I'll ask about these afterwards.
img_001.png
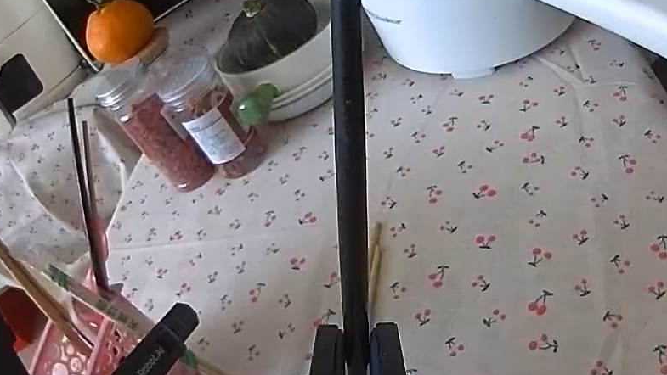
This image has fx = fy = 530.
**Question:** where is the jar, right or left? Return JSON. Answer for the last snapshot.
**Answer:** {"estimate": "left"}

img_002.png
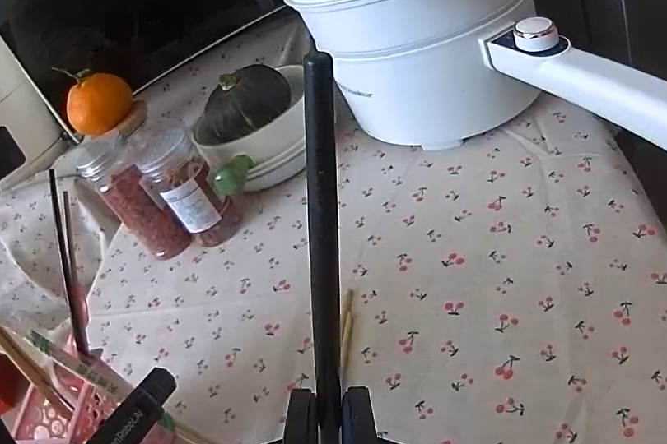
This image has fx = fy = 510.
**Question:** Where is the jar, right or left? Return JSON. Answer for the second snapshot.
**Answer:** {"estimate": "left"}

